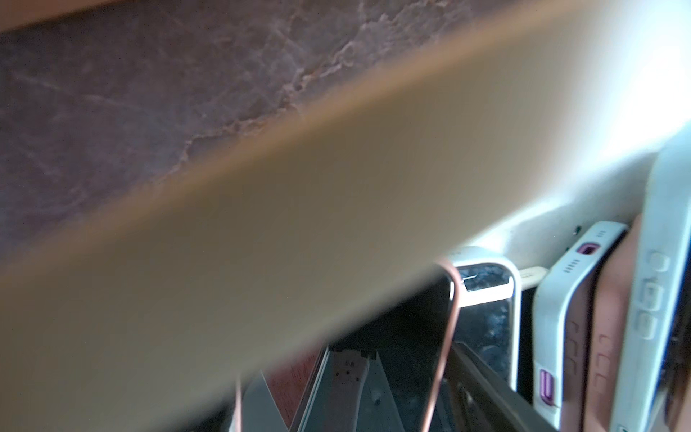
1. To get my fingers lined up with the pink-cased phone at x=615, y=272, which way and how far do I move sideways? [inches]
Right: 4.4 inches.
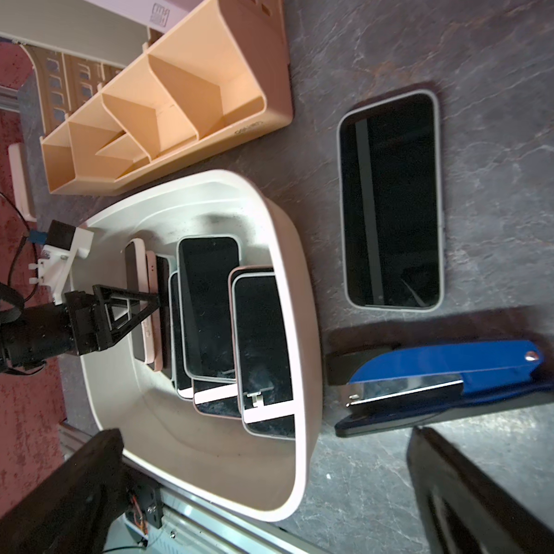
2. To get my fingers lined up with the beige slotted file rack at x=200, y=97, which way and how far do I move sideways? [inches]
Left: 2.5 inches.
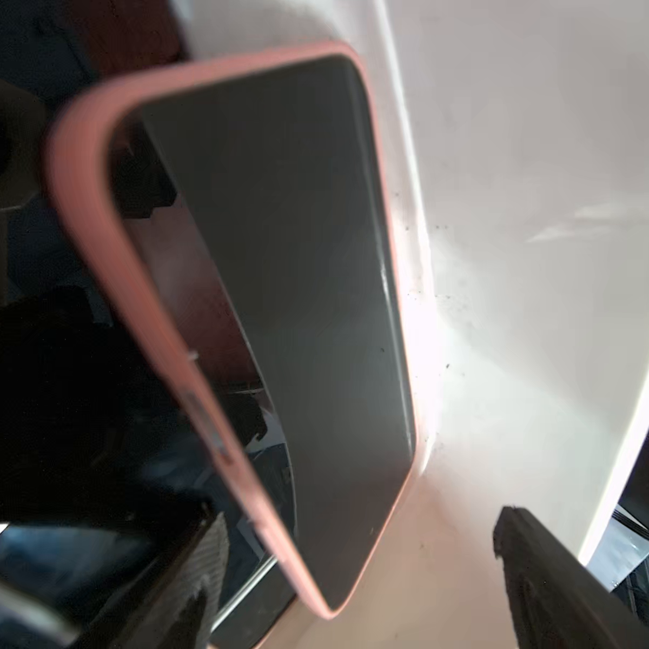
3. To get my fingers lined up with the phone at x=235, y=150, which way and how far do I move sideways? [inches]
Left: 0.9 inches.
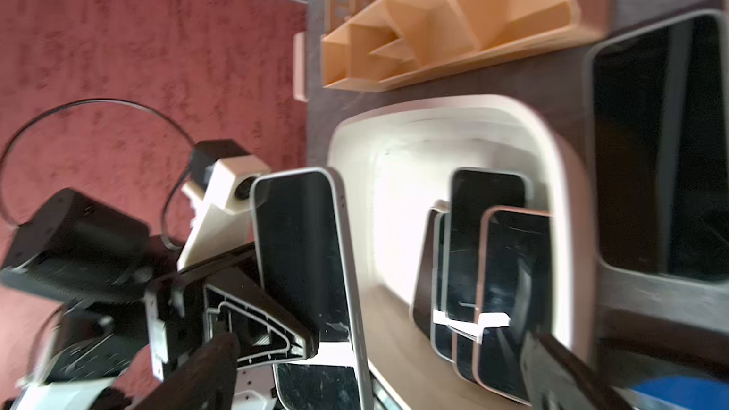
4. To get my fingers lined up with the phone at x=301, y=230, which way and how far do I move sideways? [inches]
Left: 1.9 inches.
